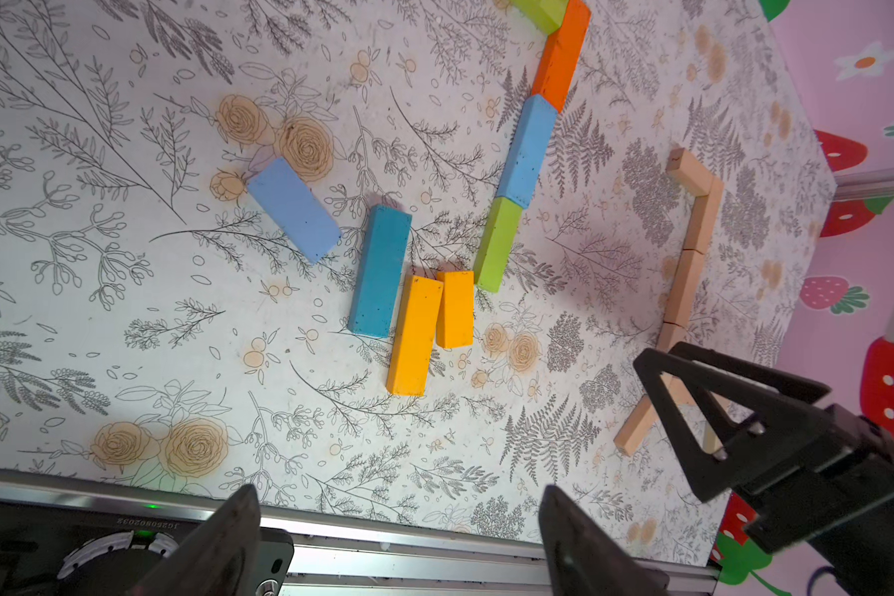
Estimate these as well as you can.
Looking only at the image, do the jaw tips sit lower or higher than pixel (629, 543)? The jaw tips are higher in the image.
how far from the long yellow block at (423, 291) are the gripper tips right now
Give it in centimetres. The long yellow block at (423, 291) is located 17.9 cm from the end effector's fingertips.
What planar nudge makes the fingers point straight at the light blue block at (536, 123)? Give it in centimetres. In the wrist camera view, aligning the jaws with the light blue block at (536, 123) takes a move of 11.6 cm to the right and 9.1 cm up.
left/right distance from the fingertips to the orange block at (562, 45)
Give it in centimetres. Lining my fingers up with the orange block at (562, 45) takes a sideways move of 13.9 cm to the right.
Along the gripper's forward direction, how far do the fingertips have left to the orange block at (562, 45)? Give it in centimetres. To be level with the orange block at (562, 45), the gripper must still advance 29.2 cm.
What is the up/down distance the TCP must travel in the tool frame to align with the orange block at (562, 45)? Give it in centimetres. In the eye-in-hand camera, the up/down gap between the gripper's aim and the orange block at (562, 45) is 14.7 cm up.
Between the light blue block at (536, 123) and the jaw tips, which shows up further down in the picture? In the picture, the jaw tips appear further down.
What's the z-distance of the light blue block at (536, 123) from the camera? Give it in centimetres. From where the picture was taken, the light blue block at (536, 123) is about 28.7 cm away.
